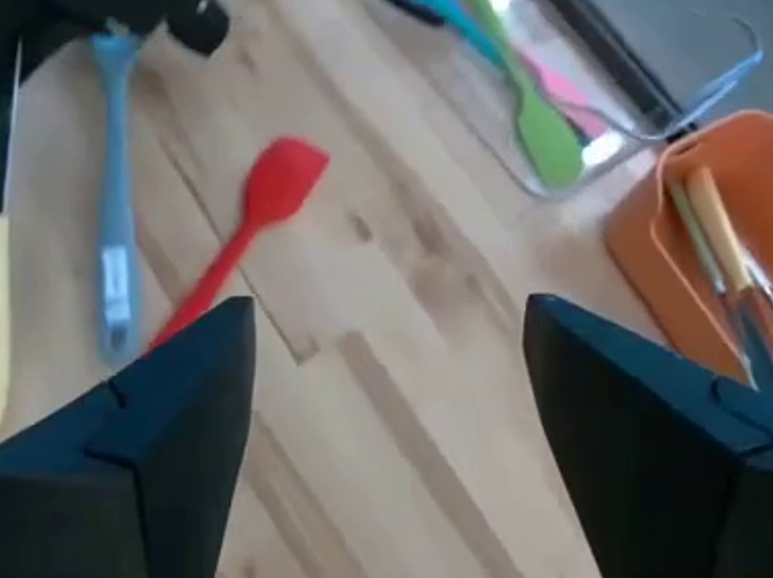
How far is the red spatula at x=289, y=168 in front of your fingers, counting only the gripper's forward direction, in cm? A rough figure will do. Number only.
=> 31
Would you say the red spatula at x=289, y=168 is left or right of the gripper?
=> left
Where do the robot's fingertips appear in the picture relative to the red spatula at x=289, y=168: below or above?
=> below
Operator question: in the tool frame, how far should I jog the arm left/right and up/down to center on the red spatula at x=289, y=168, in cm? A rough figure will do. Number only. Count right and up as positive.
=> -4, -7
